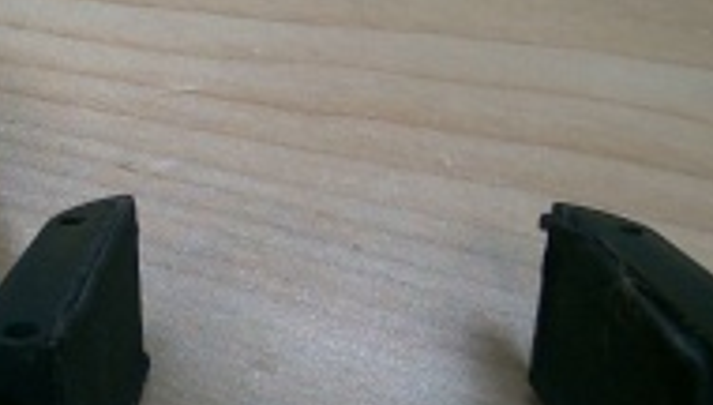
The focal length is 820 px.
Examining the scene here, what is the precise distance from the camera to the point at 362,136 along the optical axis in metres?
0.13

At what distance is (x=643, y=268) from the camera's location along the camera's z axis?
79 millimetres

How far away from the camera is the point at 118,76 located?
0.425 ft

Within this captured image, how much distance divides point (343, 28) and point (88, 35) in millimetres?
43

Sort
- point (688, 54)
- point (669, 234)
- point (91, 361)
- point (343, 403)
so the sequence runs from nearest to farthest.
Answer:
point (91, 361) < point (343, 403) < point (669, 234) < point (688, 54)

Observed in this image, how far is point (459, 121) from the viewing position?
0.436 feet

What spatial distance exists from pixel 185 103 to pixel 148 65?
0.01m

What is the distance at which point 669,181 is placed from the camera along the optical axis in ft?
0.43

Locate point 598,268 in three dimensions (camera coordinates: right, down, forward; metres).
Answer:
(0.023, 0.007, 0.083)

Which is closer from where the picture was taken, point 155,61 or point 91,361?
point 91,361

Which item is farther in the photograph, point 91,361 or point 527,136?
point 527,136

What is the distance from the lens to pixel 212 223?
0.385 ft

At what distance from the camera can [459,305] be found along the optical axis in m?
0.12

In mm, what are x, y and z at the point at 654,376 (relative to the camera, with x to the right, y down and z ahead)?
(26, 15, 73)

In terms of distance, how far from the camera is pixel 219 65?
5.25 inches

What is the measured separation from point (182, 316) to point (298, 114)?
0.04 metres

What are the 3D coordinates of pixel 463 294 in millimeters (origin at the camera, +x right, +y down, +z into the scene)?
(15, 13, 116)

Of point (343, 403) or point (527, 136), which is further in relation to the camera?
point (527, 136)

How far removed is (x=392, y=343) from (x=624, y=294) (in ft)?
0.13

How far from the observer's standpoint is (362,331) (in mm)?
111

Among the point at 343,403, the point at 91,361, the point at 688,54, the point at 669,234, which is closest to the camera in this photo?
the point at 91,361

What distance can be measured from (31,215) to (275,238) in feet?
0.12
